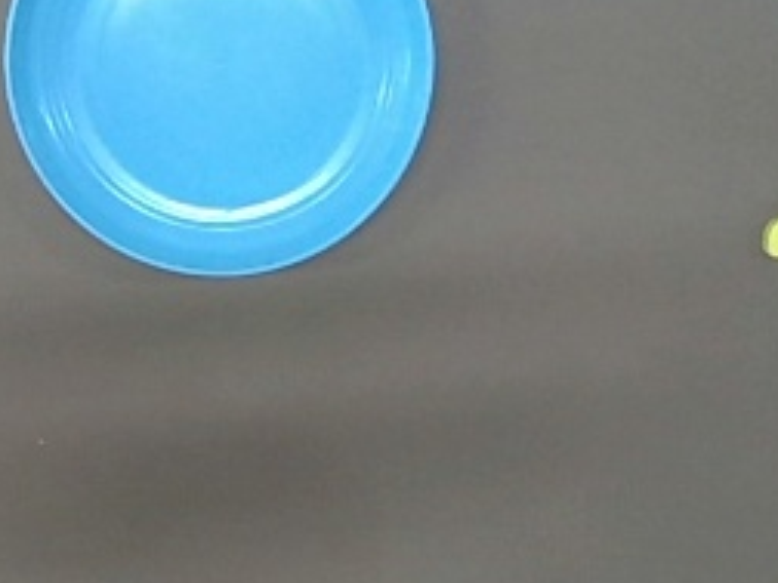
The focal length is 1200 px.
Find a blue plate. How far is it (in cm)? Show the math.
Position in the image: (217, 57)
Edge pixels: (7, 61), (433, 61)
Size in the image = 433 - 7 = 426 px
Real size ≈ 19.6 cm
Distance = focal length · real size / size in the image = 1200 · 19.6 / 426 = 55.2 cm
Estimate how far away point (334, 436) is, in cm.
60.8
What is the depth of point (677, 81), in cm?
57.6
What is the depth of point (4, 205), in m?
0.59
